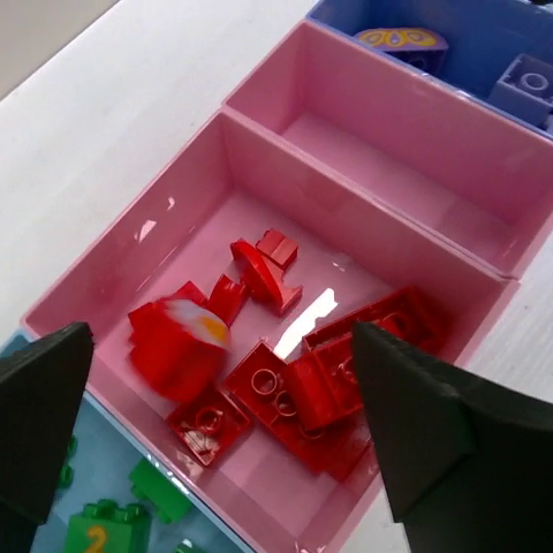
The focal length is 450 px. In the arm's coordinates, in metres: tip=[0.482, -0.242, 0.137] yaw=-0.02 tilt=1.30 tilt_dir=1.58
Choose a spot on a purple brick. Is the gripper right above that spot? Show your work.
Purple brick: at (533, 85)
Spot straight below the gripper: (249, 383)
Gap right in the picture ≈ 0.170 m
Gap up in the picture ≈ 0.159 m
Picture right, in the arm's axes = (cos(yaw), sin(yaw)) = (cos(-0.02), sin(-0.02)) = (1.000, -0.020)
Picture up, in the arm's axes = (-sin(yaw), cos(yaw)) = (0.020, 1.000)
Move = gap right * picture right + gap up * picture up = 0.170 * (1.000, -0.020) + 0.159 * (0.020, 1.000) = (0.173, 0.156) m
Goal = tip + move = (0.482, -0.242) + (0.173, 0.156) = (0.655, -0.086) m
Length of the move = sqrt(0.173^2 + 0.156^2) = 0.233 m
Lined up (within 0.02 m)? 0.233 >= 0.02, so no
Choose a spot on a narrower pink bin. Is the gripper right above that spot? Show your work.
Narrower pink bin: at (482, 181)
Spot straight below the gripper: (249, 383)
Gap right in the picture ≈ 0.136 m
Gap up in the picture ≈ 0.108 m
Picture right, in the arm's axes = (cos(yaw), sin(yaw)) = (cos(-0.02), sin(-0.02)) = (1.000, -0.020)
Picture up, in the arm's axes = (-sin(yaw), cos(yaw)) = (0.020, 1.000)
Move = gap right * picture right + gap up * picture up = 0.136 * (1.000, -0.020) + 0.108 * (0.020, 1.000) = (0.138, 0.105) m
Goal = tip + move = (0.482, -0.242) + (0.138, 0.105) = (0.620, -0.137) m
Length of the move = sqrt(0.138^2 + 0.105^2) = 0.173 m
Lined up (within 0.02 m)? 0.173 >= 0.02, so no
